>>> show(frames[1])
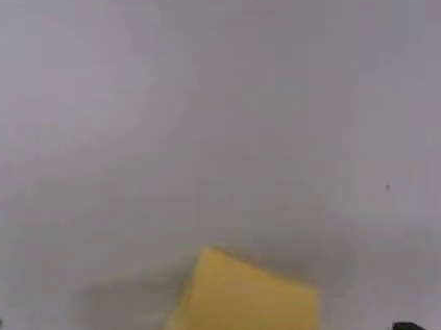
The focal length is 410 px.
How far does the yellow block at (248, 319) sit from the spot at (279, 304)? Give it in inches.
It's about 0.3 in.
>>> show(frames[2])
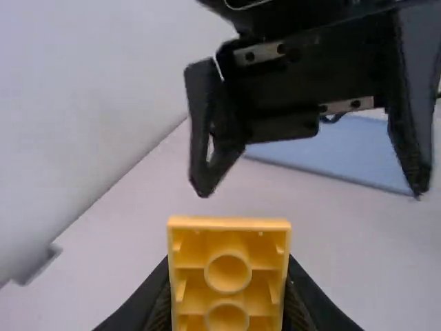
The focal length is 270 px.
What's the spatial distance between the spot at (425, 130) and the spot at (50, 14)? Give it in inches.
I'd say 18.7 in.
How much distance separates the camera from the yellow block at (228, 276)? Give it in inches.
I'd estimate 2.8 in.
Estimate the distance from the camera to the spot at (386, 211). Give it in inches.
Around 18.4 in.
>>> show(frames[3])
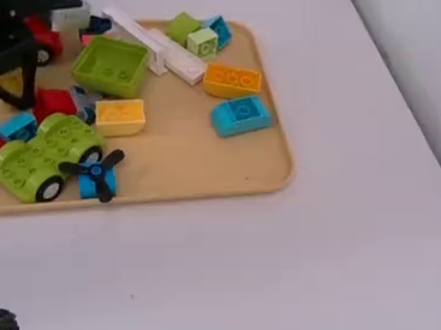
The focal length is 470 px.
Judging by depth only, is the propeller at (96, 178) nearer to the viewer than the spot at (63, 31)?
yes
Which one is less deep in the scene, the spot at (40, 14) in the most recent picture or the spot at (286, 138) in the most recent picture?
The spot at (40, 14) in the most recent picture.
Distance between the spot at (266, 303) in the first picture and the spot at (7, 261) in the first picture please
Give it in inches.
They're about 2.6 in apart.
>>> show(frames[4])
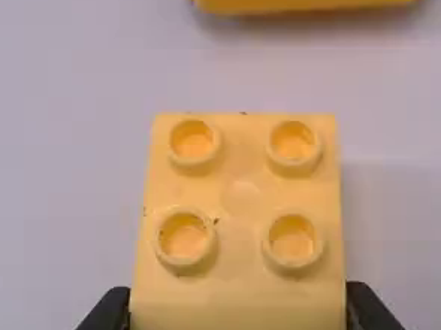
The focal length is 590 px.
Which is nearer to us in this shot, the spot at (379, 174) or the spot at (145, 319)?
The spot at (145, 319).
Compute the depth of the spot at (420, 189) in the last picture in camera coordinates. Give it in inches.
Somewhere near 4.5 in.
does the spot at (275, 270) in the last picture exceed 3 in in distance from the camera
yes
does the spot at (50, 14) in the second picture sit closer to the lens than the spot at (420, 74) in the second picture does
no
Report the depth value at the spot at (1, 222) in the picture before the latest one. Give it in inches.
Depth: 16.7 in.
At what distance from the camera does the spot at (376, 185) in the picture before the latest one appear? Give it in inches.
19.7 in or so.
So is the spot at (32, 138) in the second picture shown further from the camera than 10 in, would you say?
yes
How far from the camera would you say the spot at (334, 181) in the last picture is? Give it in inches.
Roughly 3.8 in.
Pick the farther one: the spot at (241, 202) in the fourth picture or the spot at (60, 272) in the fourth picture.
The spot at (60, 272) in the fourth picture is the farther one.
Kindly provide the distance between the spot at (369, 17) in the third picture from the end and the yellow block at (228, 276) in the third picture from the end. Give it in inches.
roughly 5.2 in
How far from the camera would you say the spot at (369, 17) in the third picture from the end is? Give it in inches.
That's 5.0 in.
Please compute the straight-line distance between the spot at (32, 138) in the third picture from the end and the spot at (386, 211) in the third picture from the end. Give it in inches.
It comes to 23.0 in.
